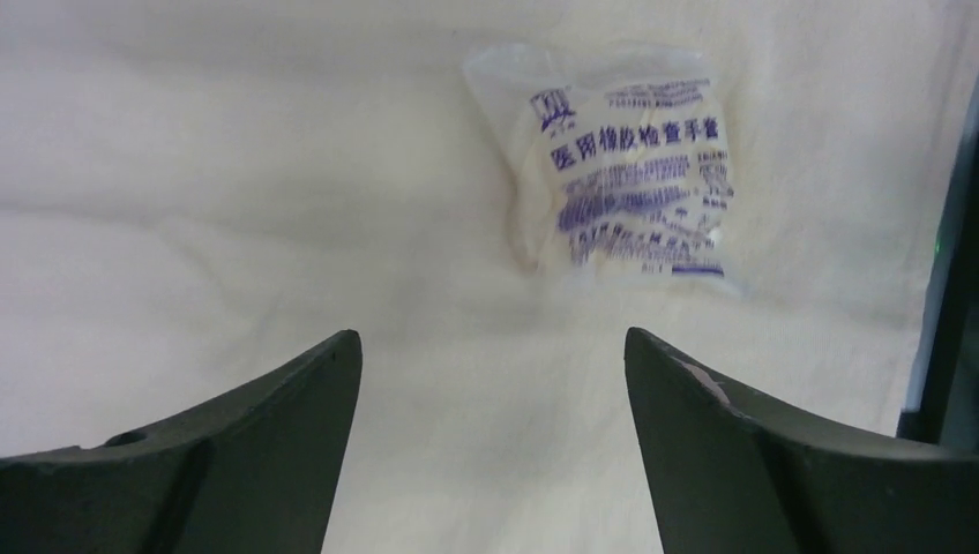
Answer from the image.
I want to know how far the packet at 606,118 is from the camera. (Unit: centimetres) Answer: ~15.6 centimetres.
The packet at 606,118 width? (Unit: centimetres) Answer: ~7.8 centimetres.
